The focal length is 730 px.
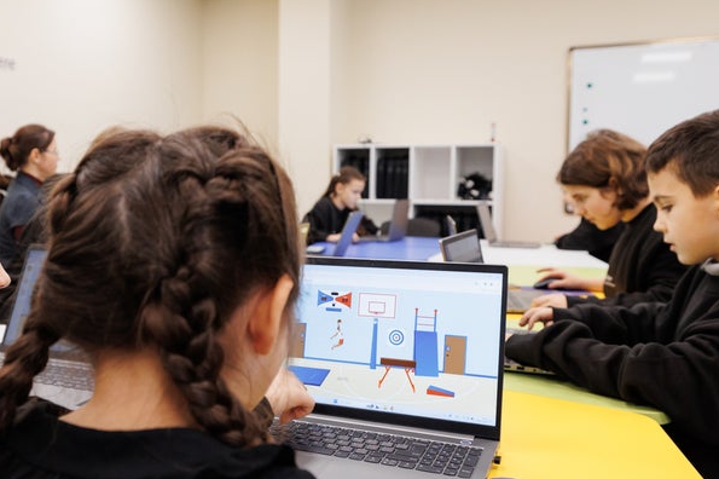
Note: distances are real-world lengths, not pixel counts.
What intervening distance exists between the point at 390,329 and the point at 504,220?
4915mm

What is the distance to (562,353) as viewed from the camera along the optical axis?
1556 millimetres

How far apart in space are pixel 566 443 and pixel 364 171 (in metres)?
4.90

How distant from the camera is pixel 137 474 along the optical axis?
49 cm

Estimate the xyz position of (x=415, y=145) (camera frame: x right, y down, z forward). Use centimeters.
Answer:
(40, -71, 574)

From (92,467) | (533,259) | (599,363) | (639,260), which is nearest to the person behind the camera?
(92,467)

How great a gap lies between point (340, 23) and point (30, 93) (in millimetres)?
2539

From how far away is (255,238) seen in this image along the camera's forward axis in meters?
0.59

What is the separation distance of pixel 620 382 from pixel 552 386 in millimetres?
165

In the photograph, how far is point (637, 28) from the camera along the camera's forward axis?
18.5ft

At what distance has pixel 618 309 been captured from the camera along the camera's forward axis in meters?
1.89

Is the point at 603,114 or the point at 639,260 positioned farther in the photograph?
the point at 603,114

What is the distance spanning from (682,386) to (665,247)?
0.97 meters

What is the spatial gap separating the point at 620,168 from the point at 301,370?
154cm

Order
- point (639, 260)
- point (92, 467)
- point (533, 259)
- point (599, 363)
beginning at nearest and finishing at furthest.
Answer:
1. point (92, 467)
2. point (599, 363)
3. point (639, 260)
4. point (533, 259)

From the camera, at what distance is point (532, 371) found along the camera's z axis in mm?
1666

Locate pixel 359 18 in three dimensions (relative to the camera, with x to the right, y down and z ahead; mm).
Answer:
(-24, -1854, 6271)

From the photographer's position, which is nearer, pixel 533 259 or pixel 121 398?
pixel 121 398

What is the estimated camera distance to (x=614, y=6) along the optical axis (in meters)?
5.67

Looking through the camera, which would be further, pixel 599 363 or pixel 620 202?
pixel 620 202

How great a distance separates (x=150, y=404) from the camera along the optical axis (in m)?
0.56

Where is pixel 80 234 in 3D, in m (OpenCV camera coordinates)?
(-0.22, 0.00, 0.56)

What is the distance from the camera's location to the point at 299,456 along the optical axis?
1077mm
